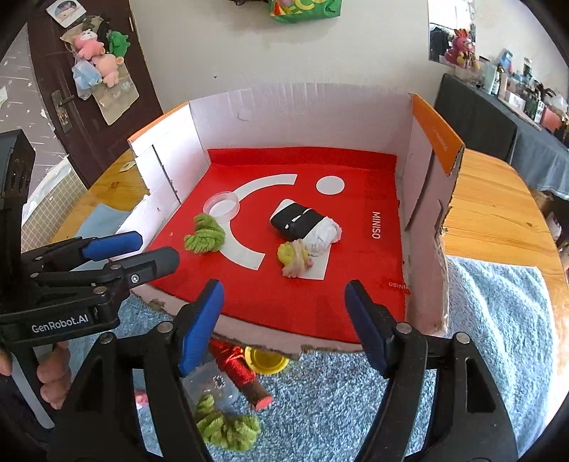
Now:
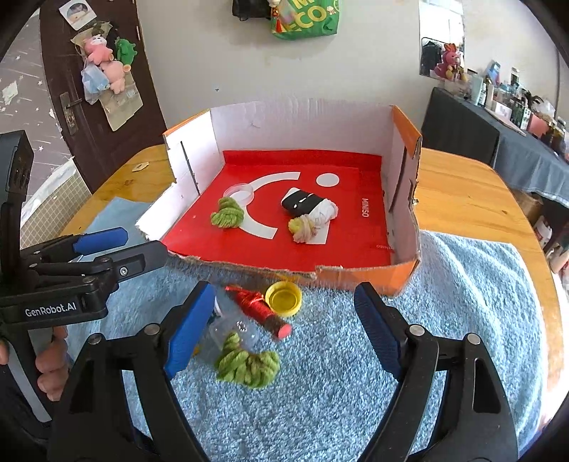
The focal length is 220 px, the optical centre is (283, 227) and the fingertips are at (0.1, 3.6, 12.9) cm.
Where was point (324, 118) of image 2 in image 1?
[326, 107]
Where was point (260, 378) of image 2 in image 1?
[237, 446]
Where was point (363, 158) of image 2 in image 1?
[374, 158]
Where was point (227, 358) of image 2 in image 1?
[199, 424]
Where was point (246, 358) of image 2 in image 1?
[221, 426]
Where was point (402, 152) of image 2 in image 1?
[427, 156]
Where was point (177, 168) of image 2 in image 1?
[150, 177]
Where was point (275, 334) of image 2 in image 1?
[254, 405]
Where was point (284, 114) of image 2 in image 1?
[277, 104]
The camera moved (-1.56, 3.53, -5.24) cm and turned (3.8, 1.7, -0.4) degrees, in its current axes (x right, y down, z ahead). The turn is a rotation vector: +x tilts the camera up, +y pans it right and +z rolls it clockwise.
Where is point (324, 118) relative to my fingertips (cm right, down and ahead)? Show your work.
In image 1: (326, 107)
Lens distortion: too large to triangulate
Depth ≈ 27.5 cm
Right of the camera ≈ 5.7 cm
Down from the camera ≈ -15.2 cm
From the fingertips = (right, down, depth) − fingertips = (5.7, -15.2, 27.5) − (0.1, 3.6, 12.9) = (5.6, -18.8, 14.6) cm
Between the fingers? no
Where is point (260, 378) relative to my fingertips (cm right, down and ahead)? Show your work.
In image 1: (237, 446)
Lens distortion: too large to triangulate
Depth ≈ 12.3 cm
Right of the camera ≈ -1.5 cm
Down from the camera ≈ 10.3 cm
From the fingertips = (right, down, depth) − fingertips = (-1.5, 10.3, 12.3) − (0.1, 3.6, 12.9) = (-1.6, 6.7, -0.6) cm
Between the fingers? no
